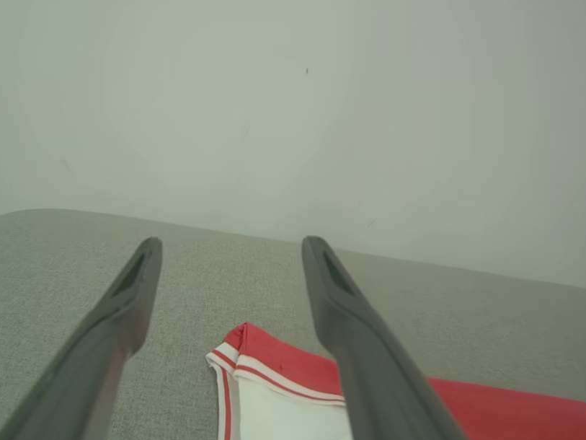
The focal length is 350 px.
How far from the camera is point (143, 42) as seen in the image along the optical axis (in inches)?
20.61

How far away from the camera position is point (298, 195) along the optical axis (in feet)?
2.163

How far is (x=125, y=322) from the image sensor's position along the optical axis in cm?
7.2

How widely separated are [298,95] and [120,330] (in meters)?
0.576

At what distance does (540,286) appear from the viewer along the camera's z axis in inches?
22.35

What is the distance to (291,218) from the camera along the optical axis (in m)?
0.672

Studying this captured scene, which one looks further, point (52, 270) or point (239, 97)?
point (239, 97)

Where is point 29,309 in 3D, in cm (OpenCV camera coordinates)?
(-22.5, 7.7, 25.9)

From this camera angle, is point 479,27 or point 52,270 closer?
point 52,270

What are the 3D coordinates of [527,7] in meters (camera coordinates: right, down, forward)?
(0.359, -0.328, 0.603)

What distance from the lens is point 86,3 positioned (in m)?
0.488

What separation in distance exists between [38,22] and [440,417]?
685 mm

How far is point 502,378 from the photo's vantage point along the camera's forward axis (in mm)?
327

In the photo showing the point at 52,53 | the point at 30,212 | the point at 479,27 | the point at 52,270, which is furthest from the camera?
the point at 479,27

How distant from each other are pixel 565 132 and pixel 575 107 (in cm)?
4.3

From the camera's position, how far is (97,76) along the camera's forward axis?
528 mm

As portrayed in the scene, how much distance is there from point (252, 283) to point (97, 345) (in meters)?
0.309

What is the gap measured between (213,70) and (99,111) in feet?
0.670

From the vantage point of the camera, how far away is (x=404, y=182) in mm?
680

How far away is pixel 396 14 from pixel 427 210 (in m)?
0.337

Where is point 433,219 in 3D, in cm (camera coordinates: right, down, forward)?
(26.1, 0.0, 71.4)

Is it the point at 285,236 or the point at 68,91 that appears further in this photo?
the point at 285,236

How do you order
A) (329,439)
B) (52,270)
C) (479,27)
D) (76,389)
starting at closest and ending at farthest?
(76,389) < (329,439) < (52,270) < (479,27)
